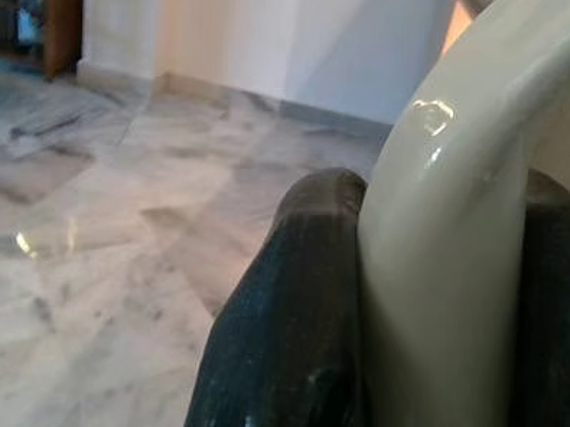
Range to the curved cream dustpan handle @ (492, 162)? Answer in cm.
Close to 5.9 centimeters.
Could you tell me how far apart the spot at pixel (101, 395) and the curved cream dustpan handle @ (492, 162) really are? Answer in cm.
110.0 centimeters or so.
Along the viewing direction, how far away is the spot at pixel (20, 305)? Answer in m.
Close to 1.232 meters.
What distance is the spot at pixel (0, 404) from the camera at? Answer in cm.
I'd say 101.8 centimeters.
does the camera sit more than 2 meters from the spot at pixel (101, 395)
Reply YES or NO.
NO
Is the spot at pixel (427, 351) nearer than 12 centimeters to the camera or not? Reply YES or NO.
YES
